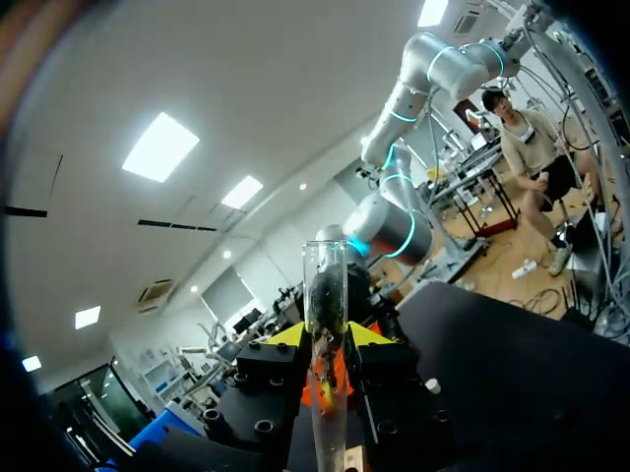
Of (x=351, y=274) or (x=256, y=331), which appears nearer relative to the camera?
(x=351, y=274)

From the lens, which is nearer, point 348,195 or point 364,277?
point 364,277

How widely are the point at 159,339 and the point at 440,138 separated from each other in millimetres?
9016

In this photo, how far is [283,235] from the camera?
526.0 centimetres

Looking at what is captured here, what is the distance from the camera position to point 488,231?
6.233ft

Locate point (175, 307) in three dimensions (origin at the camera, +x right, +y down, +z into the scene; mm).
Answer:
(-3914, 1595, 4271)

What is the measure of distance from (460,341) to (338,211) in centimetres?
506.8

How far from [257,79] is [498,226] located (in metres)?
2.888

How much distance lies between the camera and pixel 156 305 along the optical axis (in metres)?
3.398

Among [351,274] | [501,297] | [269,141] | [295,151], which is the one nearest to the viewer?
[351,274]

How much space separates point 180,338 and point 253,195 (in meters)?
3.989

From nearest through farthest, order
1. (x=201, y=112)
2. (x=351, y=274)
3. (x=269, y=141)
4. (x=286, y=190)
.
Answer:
(x=351, y=274), (x=201, y=112), (x=269, y=141), (x=286, y=190)

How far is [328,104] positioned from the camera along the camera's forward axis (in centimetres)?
245.9

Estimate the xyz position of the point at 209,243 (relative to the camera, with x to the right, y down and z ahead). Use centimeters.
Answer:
(-223.8, -5.7, 358.6)

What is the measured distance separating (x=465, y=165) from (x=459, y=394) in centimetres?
359.1

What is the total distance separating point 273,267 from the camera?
17.200ft

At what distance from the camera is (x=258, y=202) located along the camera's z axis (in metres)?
3.747

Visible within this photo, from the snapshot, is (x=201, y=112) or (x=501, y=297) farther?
(x=201, y=112)

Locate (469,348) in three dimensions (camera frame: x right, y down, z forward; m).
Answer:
(0.265, 0.190, 0.286)

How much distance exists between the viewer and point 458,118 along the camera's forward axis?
4.384 meters

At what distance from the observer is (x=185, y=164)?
1.663 metres

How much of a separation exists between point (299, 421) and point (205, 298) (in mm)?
6052

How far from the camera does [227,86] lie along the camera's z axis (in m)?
1.235
